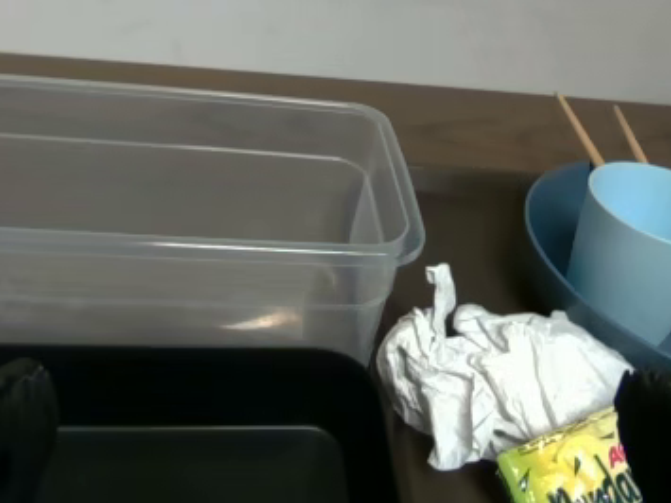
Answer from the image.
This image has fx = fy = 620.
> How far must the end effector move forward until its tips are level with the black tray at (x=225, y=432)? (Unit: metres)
About 0.121 m, forward only.
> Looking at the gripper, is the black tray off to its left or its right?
The black tray? left.
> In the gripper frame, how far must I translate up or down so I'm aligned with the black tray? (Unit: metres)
About 0.145 m down.
